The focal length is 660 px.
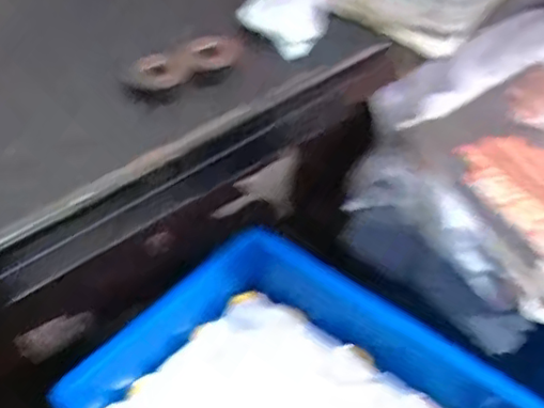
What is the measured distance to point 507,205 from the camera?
2.117 feet

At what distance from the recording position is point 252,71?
49.8cm

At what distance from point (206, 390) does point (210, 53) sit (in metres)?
0.29

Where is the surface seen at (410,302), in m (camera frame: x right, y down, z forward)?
(0.145, 0.106, 0.716)

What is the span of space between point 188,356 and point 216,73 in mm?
265

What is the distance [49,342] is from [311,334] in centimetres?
24.5

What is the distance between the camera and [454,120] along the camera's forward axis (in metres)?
0.70

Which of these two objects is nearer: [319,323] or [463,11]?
[463,11]

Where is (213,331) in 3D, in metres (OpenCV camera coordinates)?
(-0.057, 0.124, 0.630)

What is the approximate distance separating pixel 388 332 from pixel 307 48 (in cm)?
25.0

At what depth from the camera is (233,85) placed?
0.50 meters

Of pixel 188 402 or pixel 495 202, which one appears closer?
pixel 188 402

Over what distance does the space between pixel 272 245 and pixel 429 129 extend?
7.30 inches

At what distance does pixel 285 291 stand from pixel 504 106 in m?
0.32

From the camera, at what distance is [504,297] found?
0.62m

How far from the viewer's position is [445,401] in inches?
22.85

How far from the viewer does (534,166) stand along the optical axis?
2.337 feet

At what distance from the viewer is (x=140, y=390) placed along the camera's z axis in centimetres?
57.0

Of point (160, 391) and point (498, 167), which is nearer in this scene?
point (160, 391)

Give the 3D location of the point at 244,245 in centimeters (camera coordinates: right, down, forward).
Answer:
(-2.8, 4.1, 65.0)

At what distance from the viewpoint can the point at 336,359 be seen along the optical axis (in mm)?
611
